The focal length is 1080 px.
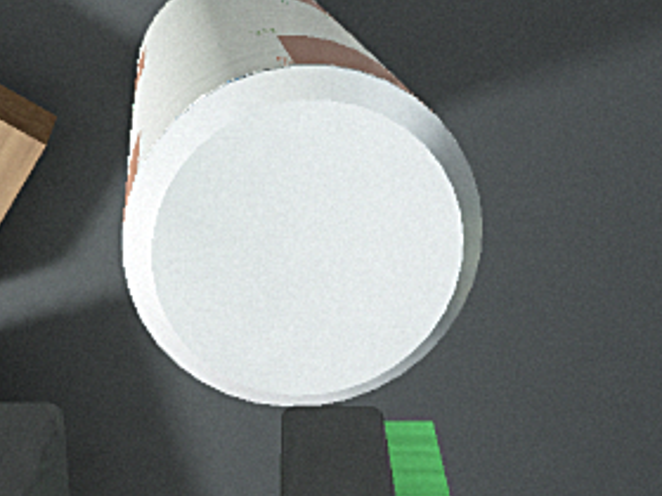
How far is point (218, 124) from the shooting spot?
14.7 cm

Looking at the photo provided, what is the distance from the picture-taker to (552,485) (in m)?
0.338

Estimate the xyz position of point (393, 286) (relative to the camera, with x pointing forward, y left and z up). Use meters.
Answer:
(0.159, -0.009, -0.006)

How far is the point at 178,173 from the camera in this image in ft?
0.486

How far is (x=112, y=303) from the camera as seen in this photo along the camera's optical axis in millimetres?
296

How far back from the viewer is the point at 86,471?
31.3 centimetres

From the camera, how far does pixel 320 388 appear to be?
0.163m

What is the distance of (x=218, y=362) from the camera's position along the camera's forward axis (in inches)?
6.26

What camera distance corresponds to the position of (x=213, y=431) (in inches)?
12.38
